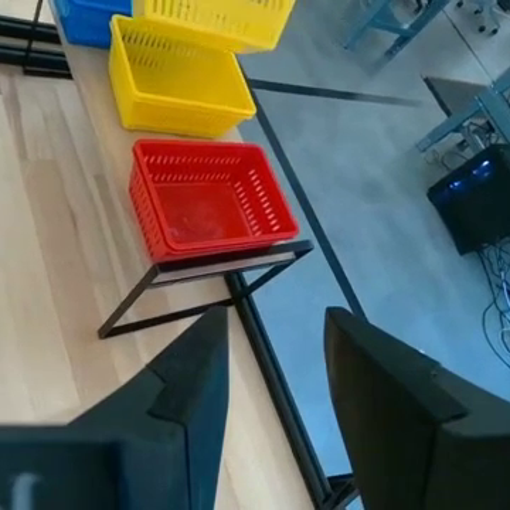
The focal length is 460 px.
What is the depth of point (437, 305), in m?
2.341
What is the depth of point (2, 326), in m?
0.485
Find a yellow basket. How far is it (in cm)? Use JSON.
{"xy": [182, 104], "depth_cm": 48.7}
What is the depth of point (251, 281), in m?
0.671
